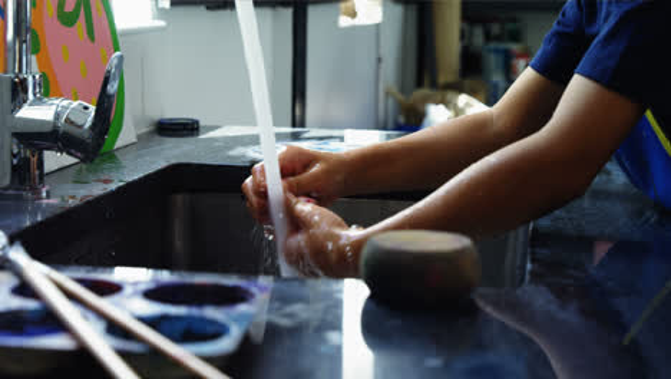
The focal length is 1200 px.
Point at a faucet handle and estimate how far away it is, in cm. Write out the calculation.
Position in the image: (81, 121)
Endpoints: (72, 154), (122, 55)
Apparent size = √((122 - 72)² + (154 - 55)²) = 111 px
Real size ≈ 9.5 cm
Depth = focal length × real size / apparent size = 1200 × 9.5 / 111 = 102.7 cm
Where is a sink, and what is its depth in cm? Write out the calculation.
Position in the image: (210, 228)
Endpoints: (20, 233), (524, 237)
Apparent size = √((524 - 20)² + (237 - 233)²) = 504 px
Real size ≈ 52.9 cm
Depth = focal length × real size / apparent size = 1200 × 52.9 / 504 = 126.0 cm
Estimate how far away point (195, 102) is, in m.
1.798
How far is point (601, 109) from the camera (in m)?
0.952
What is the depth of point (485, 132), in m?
1.220
